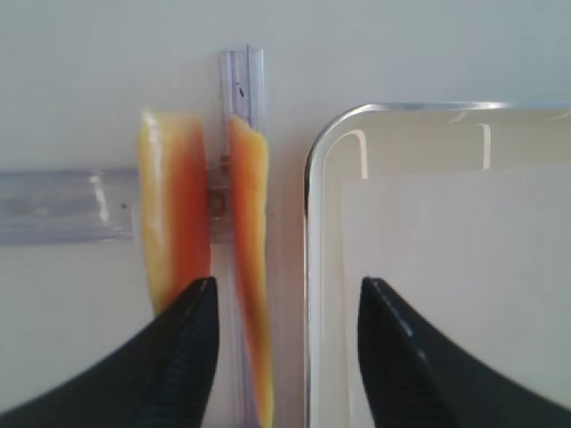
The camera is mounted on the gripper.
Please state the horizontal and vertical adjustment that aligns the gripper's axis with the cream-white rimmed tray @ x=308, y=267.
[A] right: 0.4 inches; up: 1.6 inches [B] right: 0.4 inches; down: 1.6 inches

B

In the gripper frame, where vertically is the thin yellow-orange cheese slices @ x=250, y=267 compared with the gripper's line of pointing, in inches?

up: 0.4 inches

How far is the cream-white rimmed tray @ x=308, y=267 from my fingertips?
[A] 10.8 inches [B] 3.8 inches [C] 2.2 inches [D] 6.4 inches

B

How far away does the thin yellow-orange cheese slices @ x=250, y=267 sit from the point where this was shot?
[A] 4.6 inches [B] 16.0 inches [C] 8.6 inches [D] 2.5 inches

A

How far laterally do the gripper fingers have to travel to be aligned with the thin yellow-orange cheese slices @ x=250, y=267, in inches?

left: 0.4 inches

